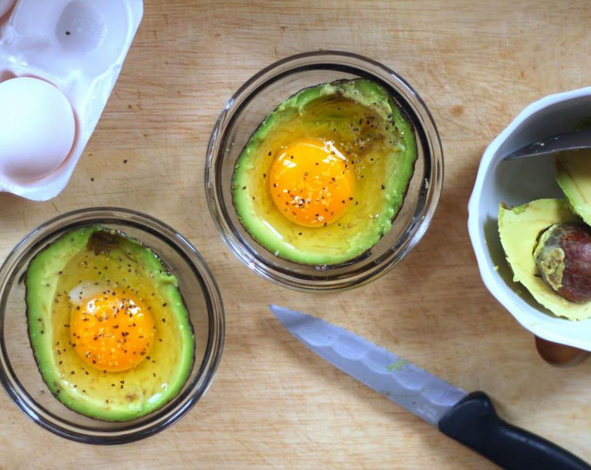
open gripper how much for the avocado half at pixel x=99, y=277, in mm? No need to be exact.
66 millimeters
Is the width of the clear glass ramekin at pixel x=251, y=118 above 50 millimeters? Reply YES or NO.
YES
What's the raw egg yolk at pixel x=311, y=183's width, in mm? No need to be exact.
35 millimeters
